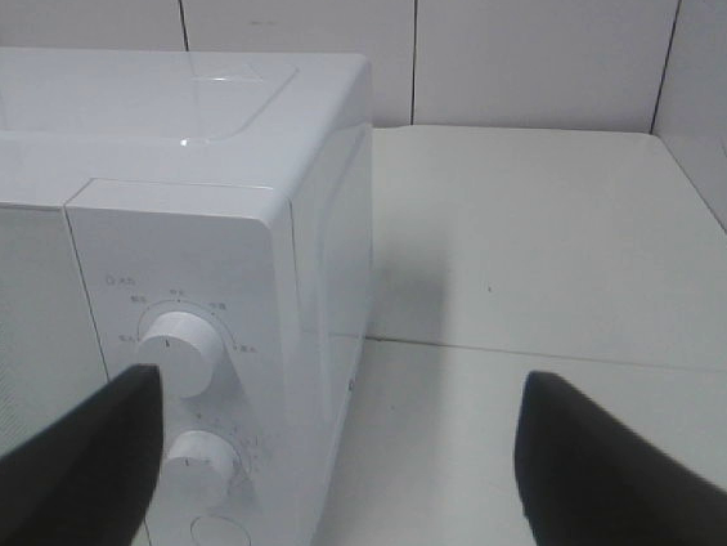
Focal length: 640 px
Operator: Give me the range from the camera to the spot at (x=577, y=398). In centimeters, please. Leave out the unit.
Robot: 11
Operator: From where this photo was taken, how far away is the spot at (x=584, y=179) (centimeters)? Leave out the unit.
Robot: 87
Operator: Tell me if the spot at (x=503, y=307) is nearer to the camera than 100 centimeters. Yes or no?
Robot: Yes.
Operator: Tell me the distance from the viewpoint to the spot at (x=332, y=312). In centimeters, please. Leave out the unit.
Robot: 42
